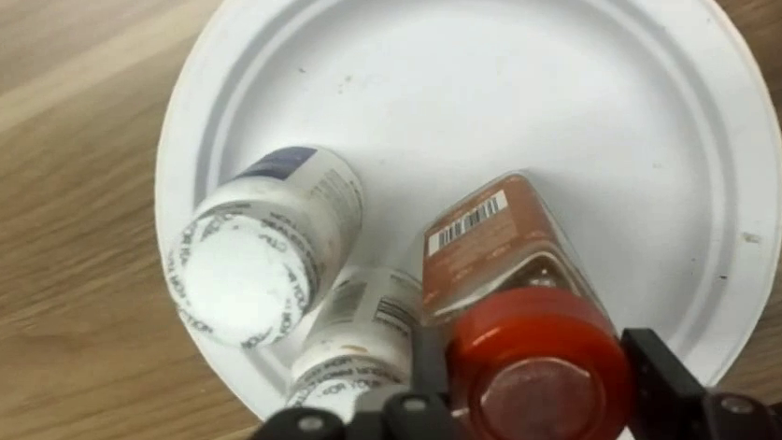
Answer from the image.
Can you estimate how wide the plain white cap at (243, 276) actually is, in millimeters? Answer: 34mm
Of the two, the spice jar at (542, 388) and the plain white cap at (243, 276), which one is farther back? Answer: the plain white cap
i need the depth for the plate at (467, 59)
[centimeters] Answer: 23.5cm
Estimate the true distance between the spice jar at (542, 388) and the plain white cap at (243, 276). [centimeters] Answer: 8.4cm
